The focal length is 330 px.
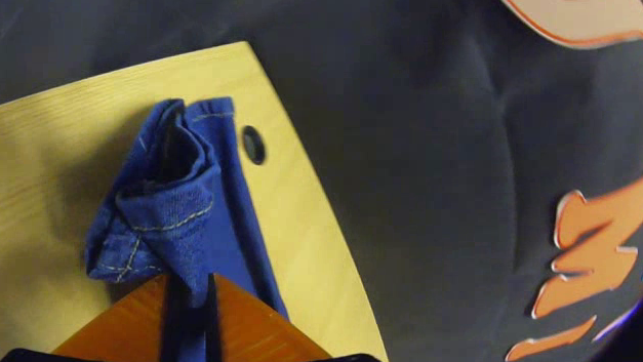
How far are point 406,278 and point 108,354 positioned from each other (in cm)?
71.4

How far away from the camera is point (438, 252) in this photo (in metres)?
0.629

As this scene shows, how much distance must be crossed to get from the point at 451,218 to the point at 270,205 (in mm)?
344

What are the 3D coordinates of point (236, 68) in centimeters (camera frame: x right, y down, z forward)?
(-12.2, -19.5, 46.0)

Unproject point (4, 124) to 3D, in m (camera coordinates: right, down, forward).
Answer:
(-0.196, -0.037, 0.131)

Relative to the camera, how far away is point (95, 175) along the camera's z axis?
0.199 meters

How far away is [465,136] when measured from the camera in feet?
1.607

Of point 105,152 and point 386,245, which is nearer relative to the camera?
point 105,152

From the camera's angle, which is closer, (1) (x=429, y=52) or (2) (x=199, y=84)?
(2) (x=199, y=84)

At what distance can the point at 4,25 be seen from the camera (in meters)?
0.308

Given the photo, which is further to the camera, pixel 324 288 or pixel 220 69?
pixel 324 288

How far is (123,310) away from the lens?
9.1 cm

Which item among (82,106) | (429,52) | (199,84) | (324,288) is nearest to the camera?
(82,106)

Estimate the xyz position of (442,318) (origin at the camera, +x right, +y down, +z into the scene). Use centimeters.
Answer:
(34.0, 38.5, 72.7)

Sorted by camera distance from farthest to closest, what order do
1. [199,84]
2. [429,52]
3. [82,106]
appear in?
[429,52] > [199,84] > [82,106]

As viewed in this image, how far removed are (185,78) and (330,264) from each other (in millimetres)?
455

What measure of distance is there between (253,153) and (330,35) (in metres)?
0.243

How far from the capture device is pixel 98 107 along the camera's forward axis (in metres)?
0.213

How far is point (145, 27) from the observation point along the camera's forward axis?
44.6cm

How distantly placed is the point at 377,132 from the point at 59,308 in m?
0.507

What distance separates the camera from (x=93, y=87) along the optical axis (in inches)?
8.26

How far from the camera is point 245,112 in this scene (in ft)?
1.493

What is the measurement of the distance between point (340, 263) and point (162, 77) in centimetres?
53.1
